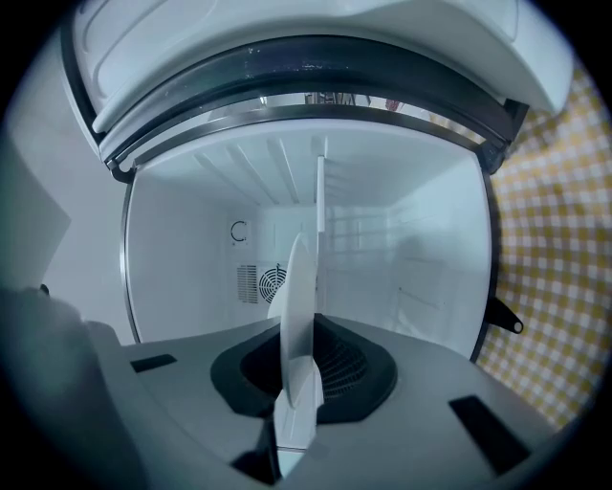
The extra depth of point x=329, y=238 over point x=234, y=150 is 0.179m.
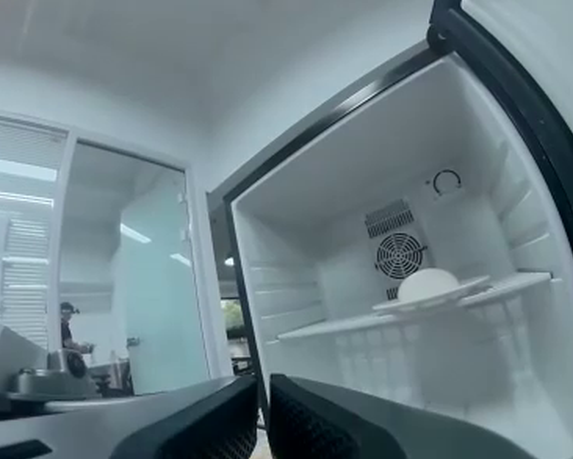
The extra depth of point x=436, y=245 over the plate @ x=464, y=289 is 0.159m.
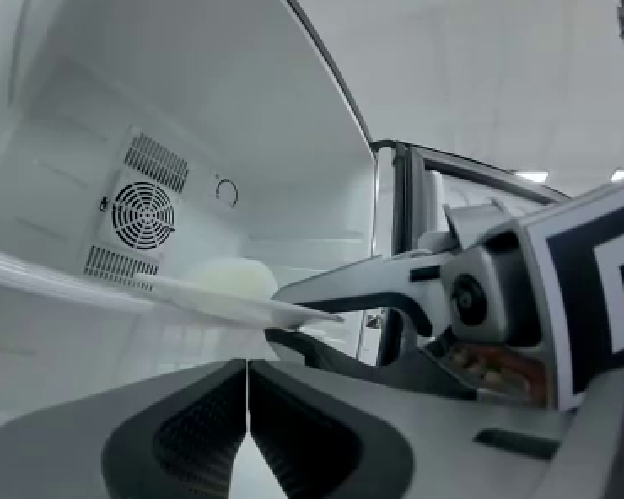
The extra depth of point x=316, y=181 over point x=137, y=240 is 0.130m.
